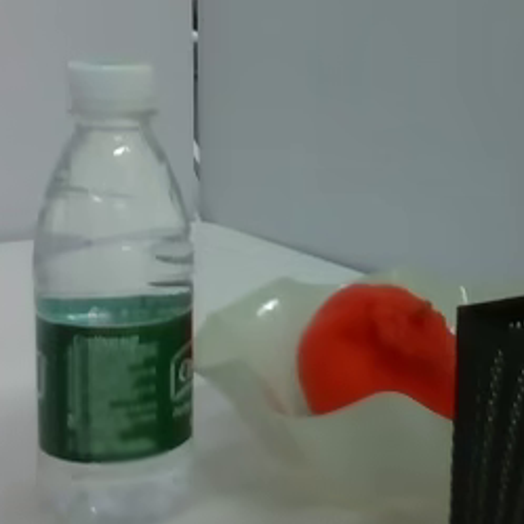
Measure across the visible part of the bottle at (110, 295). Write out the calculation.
Actual size: about 5.6 cm
Edges: (36, 295), (190, 295)
Size in pixels = 190 - 36 = 154 px
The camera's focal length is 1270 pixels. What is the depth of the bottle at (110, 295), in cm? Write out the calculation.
Depth = focal length * actual size / size in pixels = 1270 * 5.6 / 154 = 46.2 cm
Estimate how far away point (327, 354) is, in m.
0.579
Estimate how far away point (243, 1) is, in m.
0.996
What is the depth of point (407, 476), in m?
0.499
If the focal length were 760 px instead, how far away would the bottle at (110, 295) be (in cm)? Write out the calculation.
Depth = focal length * actual size / size in pixels = 760 * 5.6 / 154 = 27.6 cm
